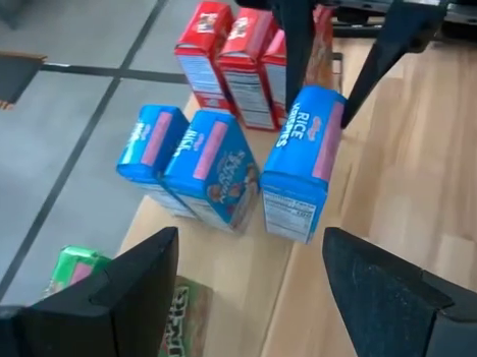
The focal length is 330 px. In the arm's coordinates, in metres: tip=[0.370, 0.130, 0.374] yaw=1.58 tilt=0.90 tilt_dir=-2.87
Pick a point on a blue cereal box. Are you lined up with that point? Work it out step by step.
Blue cereal box: at (295, 181)
Spot straight below the gripper: (327, 336)
Offset right in the picture ≈ 0.010 m (as if seen from straight overhead; perspective puts the point's pixel left of the landing spot)
Offset up in the picture ≈ 0.059 m
Picture right, in the arm's axes = (cos(yaw), sin(yaw)) = (cos(1.58), sin(1.58)) = (-0.009, 1.000)
Picture up, in the arm's axes = (-sin(yaw), cos(yaw)) = (-1.000, -0.009)
Move = offset right · picture right + offset up · picture up = 0.010 · (-0.009, 1.000) + 0.059 · (-1.000, -0.009) = (-0.059, 0.009) m
New position = tip + move = (0.370, 0.130) + (-0.059, 0.009) = (0.311, 0.139) m
Distance to move = √((-0.059)² + 0.009²) = 0.060 m
Lined up (within 0.02 m)? 0.060 ≥ 0.02, so no
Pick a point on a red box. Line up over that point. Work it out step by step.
Red box: at (201, 41)
Spot straight below the gripper: (327, 336)
Offset right in the picture ≈ -0.066 m
Offset up in the picture ≈ 0.250 m
Picture right, in the arm's axes = (cos(yaw), sin(yaw)) = (cos(1.58), sin(1.58)) = (-0.009, 1.000)
Picture up, in the arm's axes = (-sin(yaw), cos(yaw)) = (-1.000, -0.009)
Move = offset right · picture right + offset up · picture up = -0.066 · (-0.009, 1.000) + 0.250 · (-1.000, -0.009) = (-0.249, -0.068) m
New position = tip + move = (0.370, 0.130) + (-0.249, -0.068) = (0.121, 0.062) m
Distance to move = √((-0.249)² + (-0.068)²) = 0.258 m
Lined up before the move (within 0.02 m)? 0.258 ≥ 0.02, so no
